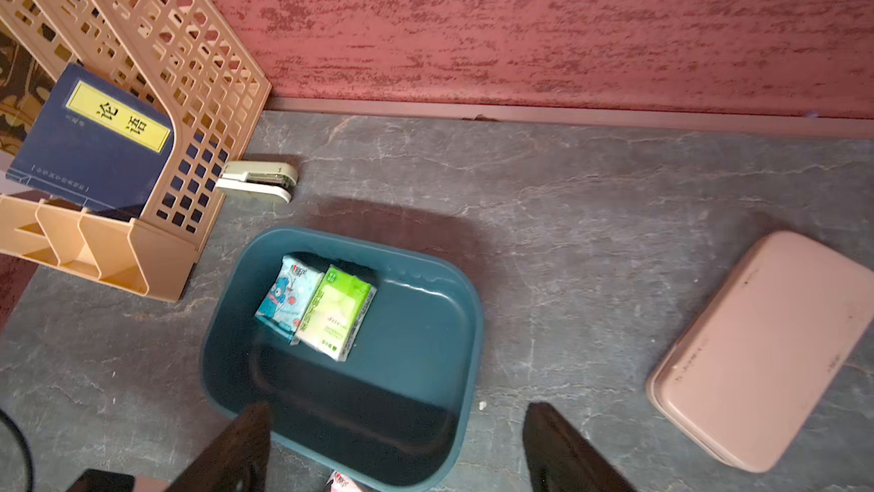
Using clock directions with 12 straight ahead, is the stapler nearer 9 o'clock or 3 o'clock for someone behind the camera facing the same way?
(1) 3 o'clock (2) 9 o'clock
2
If a left-to-right scan line sweeps across the photo, does it pass the gripper after or before the stapler?
(1) before (2) after
2
